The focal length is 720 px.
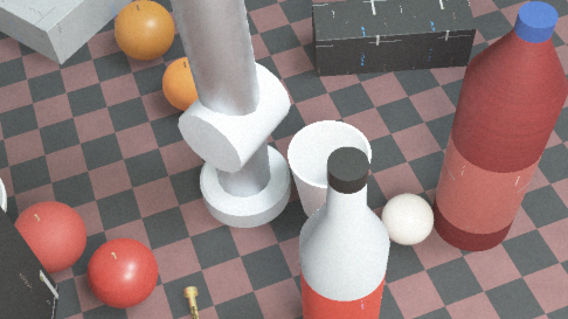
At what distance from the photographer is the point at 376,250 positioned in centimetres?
58.2

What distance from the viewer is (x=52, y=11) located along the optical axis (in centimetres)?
96.7

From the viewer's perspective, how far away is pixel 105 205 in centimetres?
86.0

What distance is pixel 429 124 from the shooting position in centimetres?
90.8

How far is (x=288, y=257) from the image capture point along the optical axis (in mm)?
809

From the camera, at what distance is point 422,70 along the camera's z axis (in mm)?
960

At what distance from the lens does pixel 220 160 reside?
738 millimetres

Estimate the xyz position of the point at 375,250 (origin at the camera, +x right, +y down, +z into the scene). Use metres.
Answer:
(0.074, 0.074, 0.581)

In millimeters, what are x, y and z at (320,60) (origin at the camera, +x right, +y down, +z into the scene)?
(47, -128, 935)

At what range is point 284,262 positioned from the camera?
80.6 cm

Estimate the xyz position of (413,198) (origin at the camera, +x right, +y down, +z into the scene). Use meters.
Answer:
(0.140, 0.042, 0.784)

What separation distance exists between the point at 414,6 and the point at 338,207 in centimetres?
47.6

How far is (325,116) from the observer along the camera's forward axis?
3.030 ft
